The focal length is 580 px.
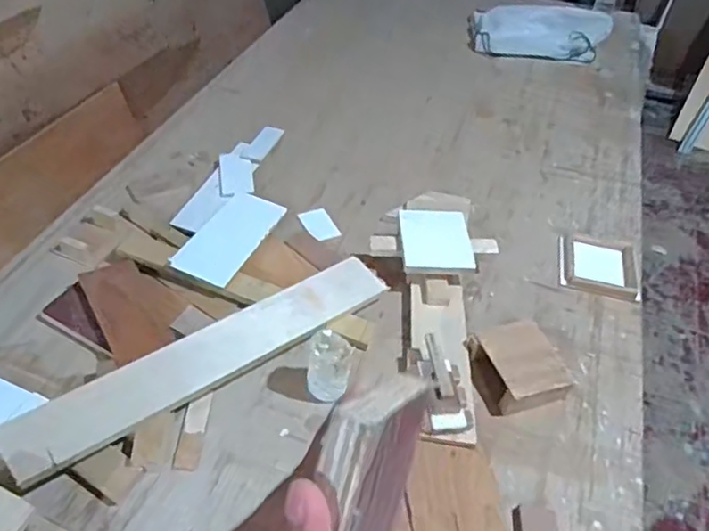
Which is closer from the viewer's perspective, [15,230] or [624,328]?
[624,328]

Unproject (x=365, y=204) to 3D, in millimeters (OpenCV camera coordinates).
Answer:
(22, -133, 1266)

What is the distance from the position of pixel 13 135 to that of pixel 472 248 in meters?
1.348

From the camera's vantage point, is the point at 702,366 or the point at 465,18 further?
the point at 465,18

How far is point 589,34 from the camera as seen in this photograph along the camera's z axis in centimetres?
187.8

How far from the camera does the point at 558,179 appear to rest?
1403mm

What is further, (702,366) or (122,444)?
(702,366)

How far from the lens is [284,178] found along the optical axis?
51.06 inches

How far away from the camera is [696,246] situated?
2.237 metres

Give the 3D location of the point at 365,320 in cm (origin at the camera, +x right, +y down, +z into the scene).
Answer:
(1.8, 9.5, 101.3)

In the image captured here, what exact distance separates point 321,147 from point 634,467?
0.930 meters

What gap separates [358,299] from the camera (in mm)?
1034

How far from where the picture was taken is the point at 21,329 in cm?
96.5

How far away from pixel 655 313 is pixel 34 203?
1.994 m

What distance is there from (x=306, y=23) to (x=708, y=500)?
1765 mm

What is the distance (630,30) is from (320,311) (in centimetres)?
169.9

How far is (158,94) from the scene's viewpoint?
2.104 metres

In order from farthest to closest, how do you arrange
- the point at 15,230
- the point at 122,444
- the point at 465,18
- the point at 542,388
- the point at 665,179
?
1. the point at 665,179
2. the point at 465,18
3. the point at 15,230
4. the point at 542,388
5. the point at 122,444

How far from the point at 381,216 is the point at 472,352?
1.260 feet

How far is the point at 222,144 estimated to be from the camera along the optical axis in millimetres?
1369

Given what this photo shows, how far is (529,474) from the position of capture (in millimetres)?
862

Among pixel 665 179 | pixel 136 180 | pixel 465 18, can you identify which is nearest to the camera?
pixel 136 180

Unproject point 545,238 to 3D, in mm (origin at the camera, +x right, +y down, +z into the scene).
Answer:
(391, -56, 1225)
